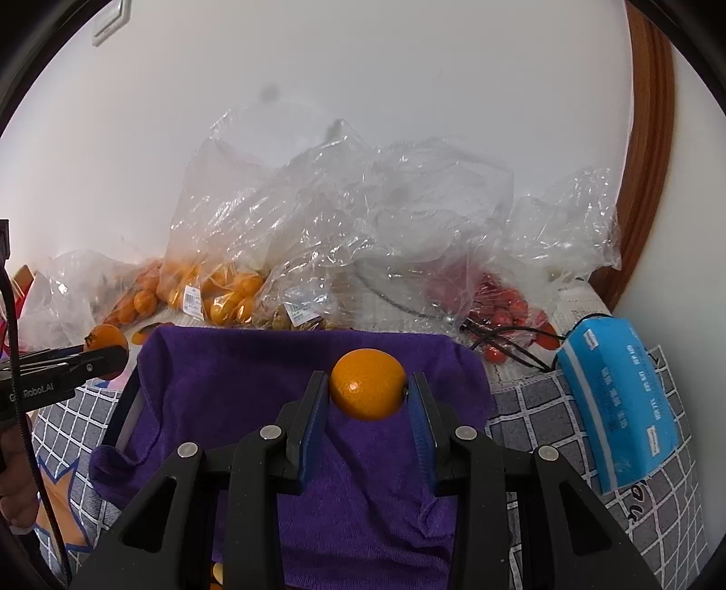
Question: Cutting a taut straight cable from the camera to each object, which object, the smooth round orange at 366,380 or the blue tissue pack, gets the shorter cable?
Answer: The smooth round orange.

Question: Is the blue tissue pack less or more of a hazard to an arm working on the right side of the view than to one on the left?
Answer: More.

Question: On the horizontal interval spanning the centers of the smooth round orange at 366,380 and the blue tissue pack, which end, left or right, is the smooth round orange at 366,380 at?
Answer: Left.

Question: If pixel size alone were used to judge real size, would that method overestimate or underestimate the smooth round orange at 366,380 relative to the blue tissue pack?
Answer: Overestimate.

